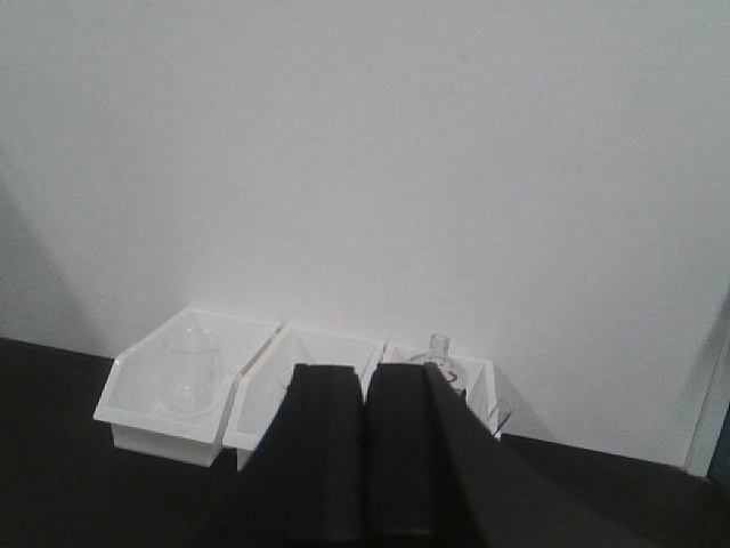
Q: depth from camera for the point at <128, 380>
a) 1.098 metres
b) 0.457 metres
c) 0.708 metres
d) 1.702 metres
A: c)
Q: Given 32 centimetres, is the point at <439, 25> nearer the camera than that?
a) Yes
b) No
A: b)
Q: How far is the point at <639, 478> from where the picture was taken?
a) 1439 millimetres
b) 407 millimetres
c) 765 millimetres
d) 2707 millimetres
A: c)
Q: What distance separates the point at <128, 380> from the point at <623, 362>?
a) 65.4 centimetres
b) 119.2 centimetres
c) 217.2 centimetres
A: a)
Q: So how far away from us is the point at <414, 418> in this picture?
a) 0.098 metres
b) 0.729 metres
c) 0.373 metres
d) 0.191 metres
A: a)
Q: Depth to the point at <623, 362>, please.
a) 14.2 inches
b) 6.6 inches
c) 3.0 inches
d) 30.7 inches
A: d)
